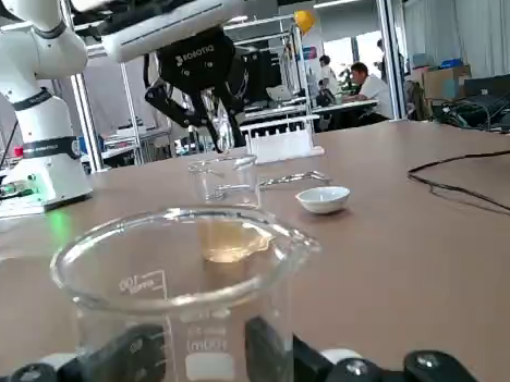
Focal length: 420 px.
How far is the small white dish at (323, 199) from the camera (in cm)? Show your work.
Physical size ≈ 6.1 cm
Opposite edges: (298, 200), (347, 200)
Size in pixels = 347 - 298 = 49 px
Depth = focal length × physical size / size in pixels = 420 × 6.1 / 49 = 52.3 cm
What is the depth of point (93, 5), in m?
0.359
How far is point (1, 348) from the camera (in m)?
0.331
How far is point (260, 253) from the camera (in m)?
0.125
